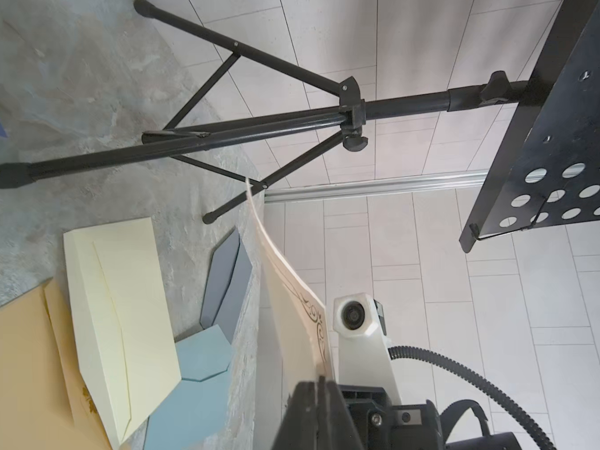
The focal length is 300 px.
Between pixel (46,346) and pixel (580,288), which is further from where the shot was taken?
(a) pixel (580,288)
(b) pixel (46,346)
=> (a) pixel (580,288)
Compute the depth of pixel (6,14) in camera coordinates.
(a) 51.9 cm
(b) 104.1 cm
(c) 25.9 cm
=> (c) 25.9 cm
Next, the distance between pixel (325,111) and pixel (6,14).
(a) 27.8 cm
(b) 6.9 cm
(c) 13.9 cm
(d) 55.7 cm
=> (a) 27.8 cm
Determine whether pixel (325,111) is positioned at a distance of less than 10 cm from the camera.
(a) No
(b) Yes
=> (a) No
Calculate the distance from pixel (13,326) to pixel (569,114).
(a) 24.0 cm
(b) 50.0 cm
(c) 104.1 cm
=> (b) 50.0 cm
